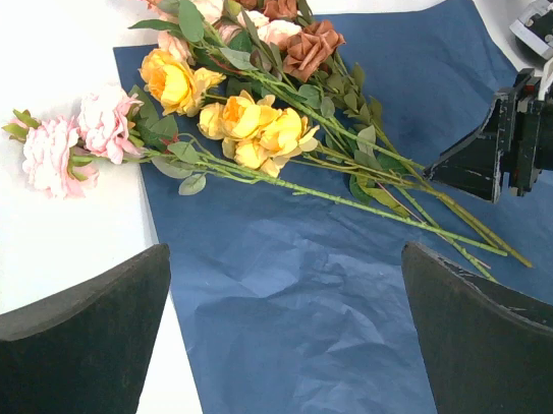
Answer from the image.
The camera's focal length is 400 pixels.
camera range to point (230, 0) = 0.466 m
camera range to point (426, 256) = 0.126 m
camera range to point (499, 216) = 0.456 m
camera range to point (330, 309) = 0.381 m
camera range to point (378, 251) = 0.414 m
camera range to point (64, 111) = 0.425 m
